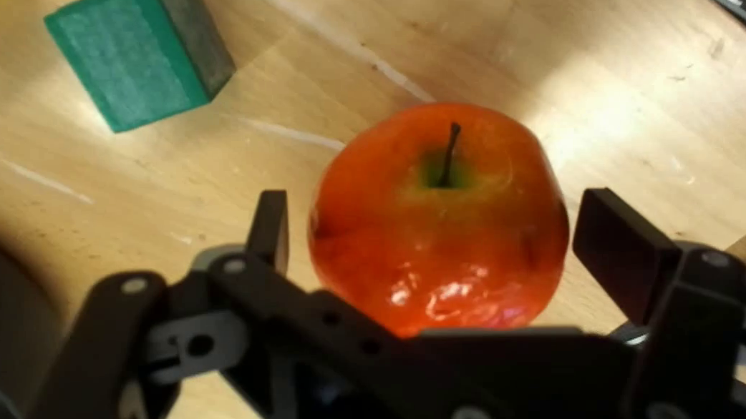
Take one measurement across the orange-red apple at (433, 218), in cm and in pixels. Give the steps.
Real size ~ 7.1 cm
Opposite edges: (309, 229), (564, 207)
Size in the image = sqrt((564 - 309)**2 + (229 - 207)**2) = 256 px
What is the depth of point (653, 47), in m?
0.169
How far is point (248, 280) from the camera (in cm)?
10.9
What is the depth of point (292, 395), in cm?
10.0
